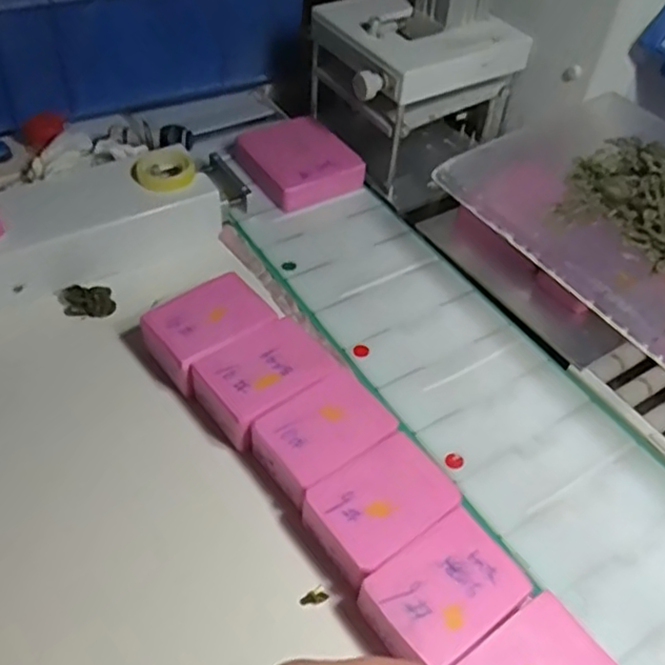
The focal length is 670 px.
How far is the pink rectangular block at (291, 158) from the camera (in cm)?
55.1
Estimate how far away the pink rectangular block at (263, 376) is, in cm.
40.4
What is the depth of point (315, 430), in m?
0.364
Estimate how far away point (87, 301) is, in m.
0.458
